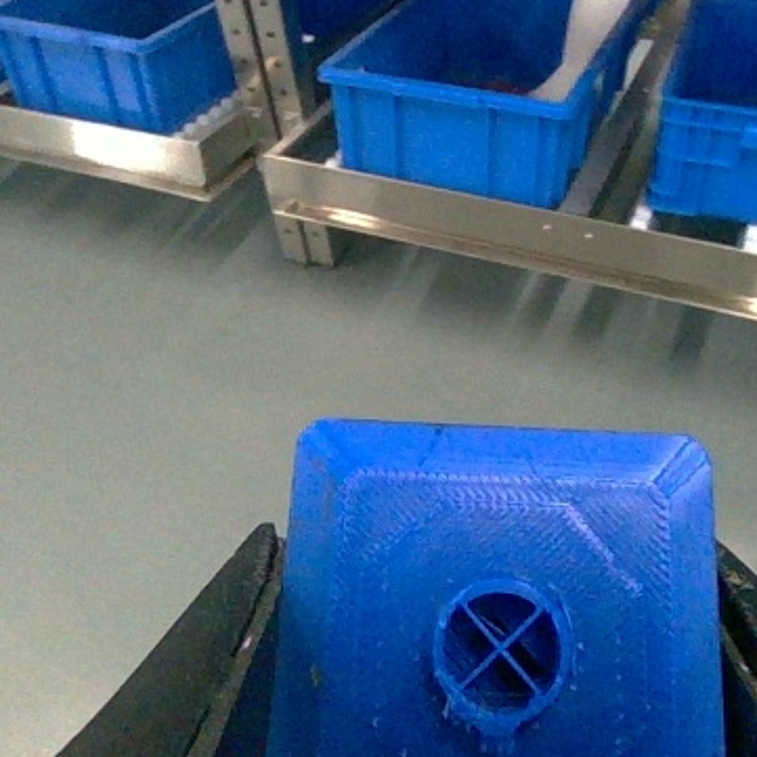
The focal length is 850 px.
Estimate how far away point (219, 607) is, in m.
0.08
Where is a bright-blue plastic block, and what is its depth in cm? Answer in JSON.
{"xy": [495, 661], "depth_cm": 7.7}
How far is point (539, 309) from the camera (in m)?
1.55
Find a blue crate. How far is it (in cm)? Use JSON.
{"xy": [114, 42], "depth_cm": 129.6}
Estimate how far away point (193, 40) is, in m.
1.39
